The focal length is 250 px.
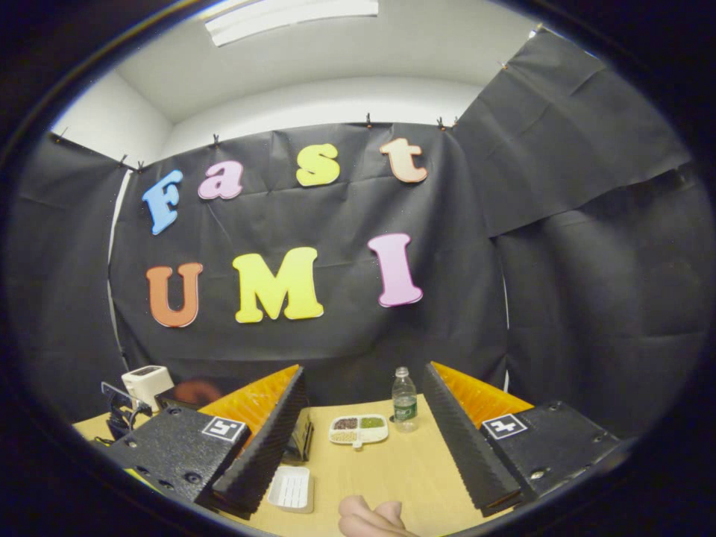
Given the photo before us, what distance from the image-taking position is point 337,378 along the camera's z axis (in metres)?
0.838

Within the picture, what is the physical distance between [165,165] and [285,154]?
0.685 m

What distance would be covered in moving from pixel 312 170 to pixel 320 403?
44.55 inches

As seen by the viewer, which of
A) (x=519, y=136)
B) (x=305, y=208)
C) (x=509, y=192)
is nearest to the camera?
(x=519, y=136)

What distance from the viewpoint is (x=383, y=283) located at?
0.910m

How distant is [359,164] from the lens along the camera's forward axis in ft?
3.332

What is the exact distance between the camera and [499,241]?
2.963ft

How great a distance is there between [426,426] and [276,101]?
2.019 metres

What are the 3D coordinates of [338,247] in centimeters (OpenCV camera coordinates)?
(-7.5, -9.2, 94.6)

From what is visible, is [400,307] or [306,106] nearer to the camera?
[400,307]

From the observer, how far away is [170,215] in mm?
854

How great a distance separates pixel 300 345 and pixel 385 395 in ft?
1.342

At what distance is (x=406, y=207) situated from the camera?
0.979m

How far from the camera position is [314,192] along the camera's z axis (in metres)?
0.978

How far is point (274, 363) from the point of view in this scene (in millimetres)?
817

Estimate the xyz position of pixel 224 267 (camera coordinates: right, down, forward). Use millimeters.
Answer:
(-556, -8, 891)

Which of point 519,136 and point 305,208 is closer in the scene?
point 519,136

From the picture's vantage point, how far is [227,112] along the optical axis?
1061 mm

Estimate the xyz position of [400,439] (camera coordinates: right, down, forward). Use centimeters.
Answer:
(11.3, 50.9, 47.4)

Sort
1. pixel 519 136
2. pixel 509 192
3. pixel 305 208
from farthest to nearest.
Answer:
pixel 305 208 → pixel 509 192 → pixel 519 136

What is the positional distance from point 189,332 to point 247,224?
0.575m

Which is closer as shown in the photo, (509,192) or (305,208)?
(509,192)

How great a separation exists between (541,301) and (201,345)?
4.344 feet
